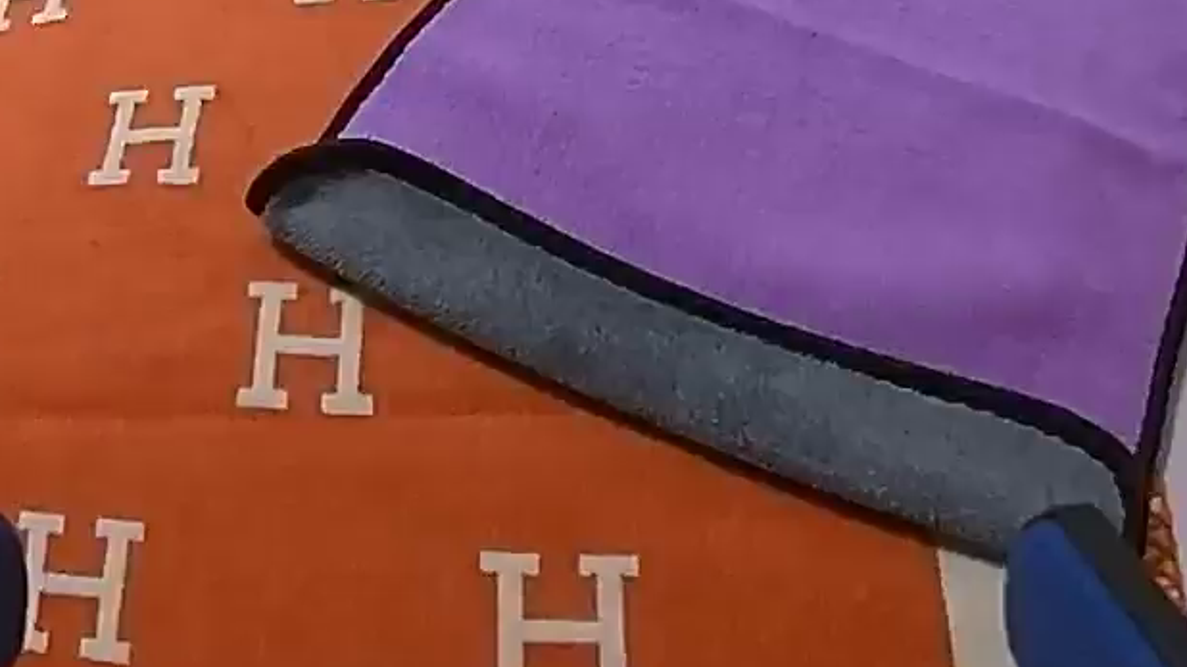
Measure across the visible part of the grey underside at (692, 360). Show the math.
Real span ≈ 3.6 cm
Opposite edges: (665, 430), (708, 319)
Span in the image = sqrt((708 - 665)^2 + (430 - 319)^2) = 119 px
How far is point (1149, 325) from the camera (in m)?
0.334
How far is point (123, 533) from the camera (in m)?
0.339
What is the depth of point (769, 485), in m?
0.328
